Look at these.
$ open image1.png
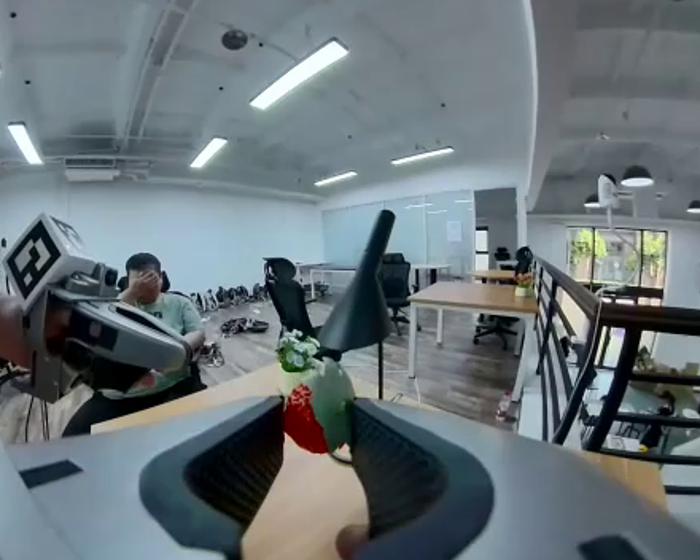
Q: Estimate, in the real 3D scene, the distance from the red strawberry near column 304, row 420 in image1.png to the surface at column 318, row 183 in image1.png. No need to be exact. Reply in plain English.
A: Around 21 ft.
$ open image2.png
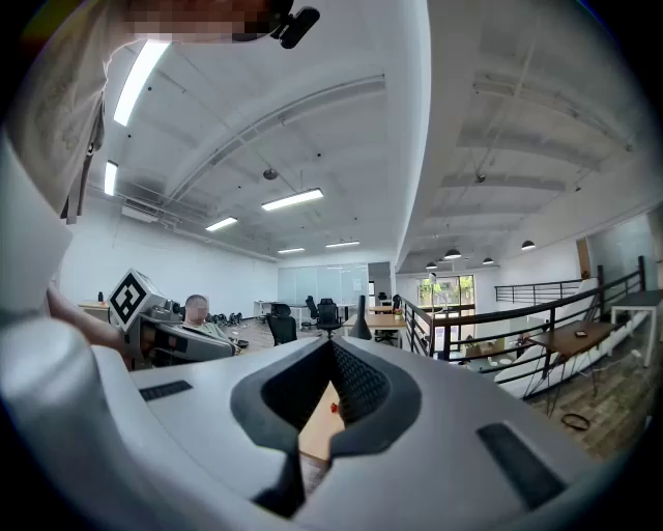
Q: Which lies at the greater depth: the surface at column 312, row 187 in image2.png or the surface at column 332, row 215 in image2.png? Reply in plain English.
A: The surface at column 332, row 215 in image2.png is the farther one.
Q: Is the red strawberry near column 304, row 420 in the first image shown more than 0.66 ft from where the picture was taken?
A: no
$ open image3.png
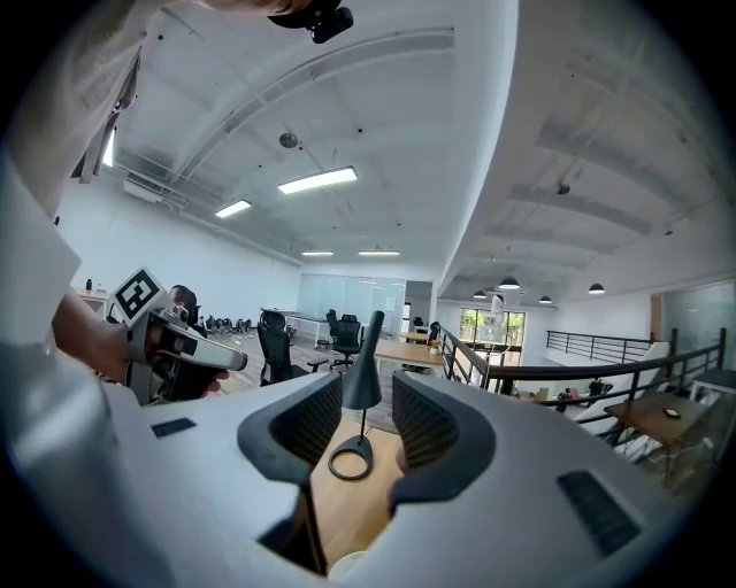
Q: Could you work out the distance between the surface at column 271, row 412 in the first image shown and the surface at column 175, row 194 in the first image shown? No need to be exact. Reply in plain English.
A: Around 19 ft.
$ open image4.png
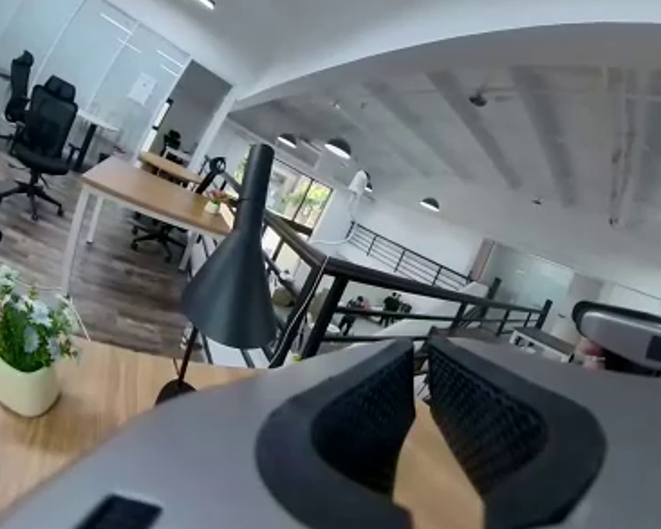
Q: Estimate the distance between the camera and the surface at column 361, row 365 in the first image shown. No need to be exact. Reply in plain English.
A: Approximately 8 ft.
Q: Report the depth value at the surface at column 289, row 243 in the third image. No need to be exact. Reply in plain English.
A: That's 19 ft.
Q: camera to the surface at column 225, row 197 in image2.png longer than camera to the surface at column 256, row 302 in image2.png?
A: no
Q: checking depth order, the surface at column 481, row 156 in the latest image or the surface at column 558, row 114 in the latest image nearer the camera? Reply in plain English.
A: The surface at column 558, row 114 in the latest image sits closer.
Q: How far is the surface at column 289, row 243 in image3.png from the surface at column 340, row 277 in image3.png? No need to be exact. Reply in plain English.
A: It's about 7 ft.
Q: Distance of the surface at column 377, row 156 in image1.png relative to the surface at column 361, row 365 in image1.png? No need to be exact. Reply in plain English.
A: Somewhere around 16 ft.
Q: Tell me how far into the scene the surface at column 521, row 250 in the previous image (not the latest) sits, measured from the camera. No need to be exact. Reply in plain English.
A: 13 ft or so.
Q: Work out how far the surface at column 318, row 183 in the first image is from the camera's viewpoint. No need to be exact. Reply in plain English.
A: Somewhere near 19 ft.
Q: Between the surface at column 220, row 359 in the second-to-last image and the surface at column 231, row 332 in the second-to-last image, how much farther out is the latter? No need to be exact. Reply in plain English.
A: 13 ft, approximately.
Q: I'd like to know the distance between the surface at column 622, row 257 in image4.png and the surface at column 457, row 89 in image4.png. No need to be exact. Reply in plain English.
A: Around 16 ft, point to point.
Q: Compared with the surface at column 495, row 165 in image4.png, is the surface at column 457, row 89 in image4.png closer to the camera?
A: yes
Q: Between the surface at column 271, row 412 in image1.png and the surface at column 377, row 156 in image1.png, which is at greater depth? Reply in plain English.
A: The surface at column 377, row 156 in image1.png, I'd say.
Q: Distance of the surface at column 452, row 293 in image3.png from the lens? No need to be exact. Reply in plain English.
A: 20 ft, roughly.
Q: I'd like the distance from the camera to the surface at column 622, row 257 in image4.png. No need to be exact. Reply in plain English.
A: The depth is 11 ft.
